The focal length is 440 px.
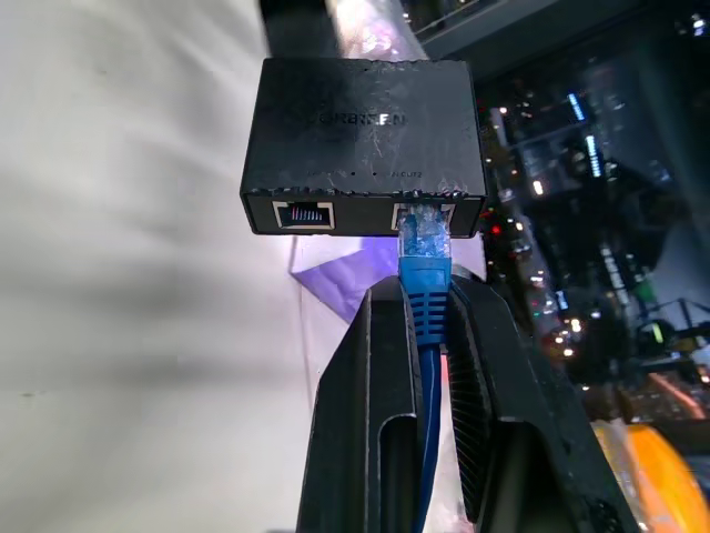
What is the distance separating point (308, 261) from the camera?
1.041 feet

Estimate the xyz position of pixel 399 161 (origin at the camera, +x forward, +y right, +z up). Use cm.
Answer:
(10.2, 1.2, 2.4)

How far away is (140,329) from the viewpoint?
195 millimetres

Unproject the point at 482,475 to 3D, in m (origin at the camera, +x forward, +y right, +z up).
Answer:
(0.063, 0.019, -0.031)

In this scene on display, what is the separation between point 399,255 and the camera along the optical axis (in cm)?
9.5

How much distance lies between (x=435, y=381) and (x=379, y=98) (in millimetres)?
70

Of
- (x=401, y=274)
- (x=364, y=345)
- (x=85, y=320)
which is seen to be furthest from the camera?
(x=85, y=320)

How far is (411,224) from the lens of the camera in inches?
3.89

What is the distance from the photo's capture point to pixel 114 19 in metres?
0.245

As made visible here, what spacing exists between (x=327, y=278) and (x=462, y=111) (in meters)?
0.209

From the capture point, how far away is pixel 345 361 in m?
0.071

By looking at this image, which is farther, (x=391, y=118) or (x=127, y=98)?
(x=127, y=98)

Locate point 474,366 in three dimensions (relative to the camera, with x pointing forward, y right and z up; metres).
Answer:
(0.067, 0.019, -0.015)

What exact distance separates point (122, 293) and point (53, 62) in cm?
11.2

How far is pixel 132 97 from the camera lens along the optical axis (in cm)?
23.8

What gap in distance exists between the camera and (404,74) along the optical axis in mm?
115

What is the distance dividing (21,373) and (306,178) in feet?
0.418

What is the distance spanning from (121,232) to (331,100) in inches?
5.52

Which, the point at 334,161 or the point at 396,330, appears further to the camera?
the point at 334,161

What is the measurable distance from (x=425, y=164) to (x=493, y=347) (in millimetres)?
50

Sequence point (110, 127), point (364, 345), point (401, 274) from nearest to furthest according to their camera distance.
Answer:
point (364, 345), point (401, 274), point (110, 127)

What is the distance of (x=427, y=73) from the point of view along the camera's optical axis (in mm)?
117

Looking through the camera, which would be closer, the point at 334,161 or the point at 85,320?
the point at 334,161
